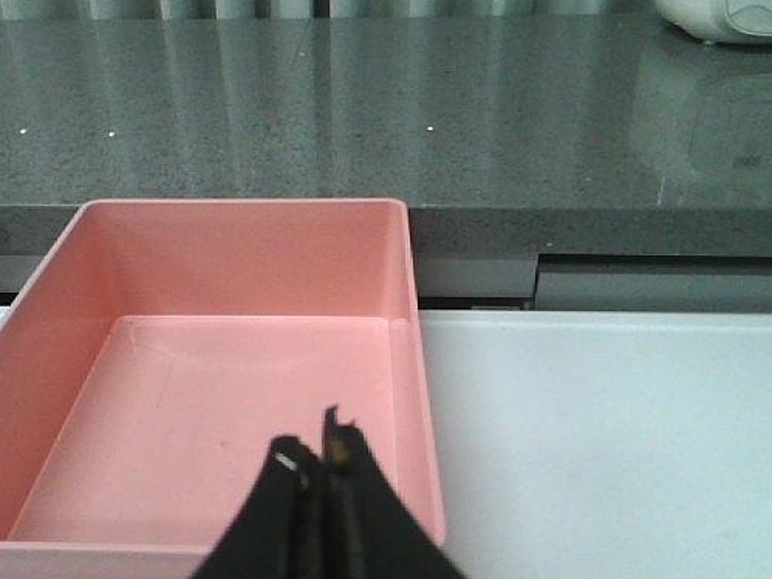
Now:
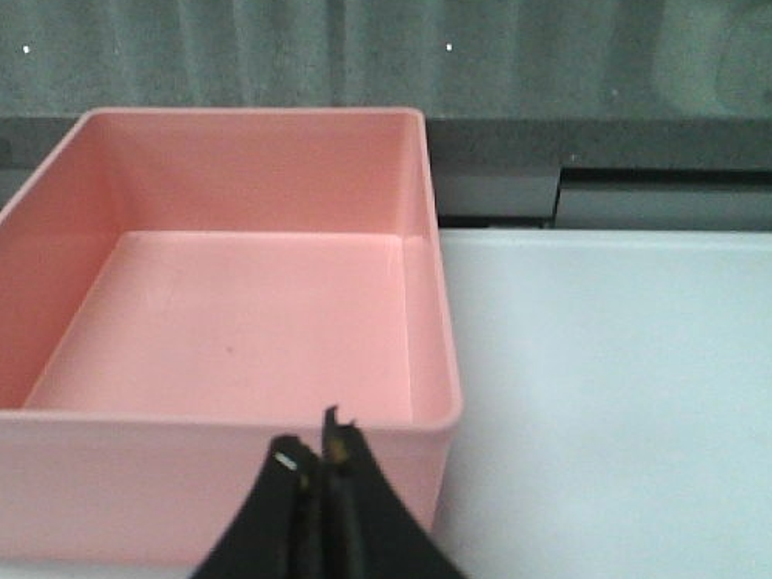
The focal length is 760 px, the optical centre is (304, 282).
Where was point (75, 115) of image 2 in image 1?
[72, 205]
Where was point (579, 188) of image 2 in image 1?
[557, 270]
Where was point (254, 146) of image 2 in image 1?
[244, 235]
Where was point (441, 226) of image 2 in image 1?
[423, 310]
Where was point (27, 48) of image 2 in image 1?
[24, 130]
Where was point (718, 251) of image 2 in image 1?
[691, 332]
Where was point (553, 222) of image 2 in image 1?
[532, 302]
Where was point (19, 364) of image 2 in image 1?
[18, 464]
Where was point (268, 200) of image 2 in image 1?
[258, 285]
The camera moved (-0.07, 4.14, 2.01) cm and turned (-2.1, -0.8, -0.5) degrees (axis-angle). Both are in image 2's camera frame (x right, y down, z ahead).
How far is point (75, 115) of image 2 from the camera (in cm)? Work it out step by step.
Match in image 1: (72, 205)
Lens distortion: small
With the camera's turn undone = (72, 205) rotated by (2.1, 0.8, 0.5) degrees = (83, 175)
Disparity in y = 175 - 115 = 60 px
Pixels from centre = 175 - 282 = -107 px
Depth = (focal length × move down - pixels from centre × move ahead) / disparity = (760 × 4.14 - (-107) × 2.01) / 60 = (3146.4 - (-215.07)) / 60 = 3361.47 / 60 = 56.0 cm
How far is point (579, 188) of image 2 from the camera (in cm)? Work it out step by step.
Match in image 1: (557, 270)
Lens distortion: small
With the camera's turn undone = (557, 270) rotated by (2.1, 0.8, 0.5) degrees = (569, 244)
Disparity in y = 244 - 188 = 56 px
Pixels from centre = 244 - 282 = -38 px
Depth = (focal length × move down - pixels from centre × move ahead) / disparity = (760 × 4.14 - (-38) × 2.01) / 56 = (3146.4 - (-76.38)) / 56 = 3222.78 / 56 = 57.5 cm
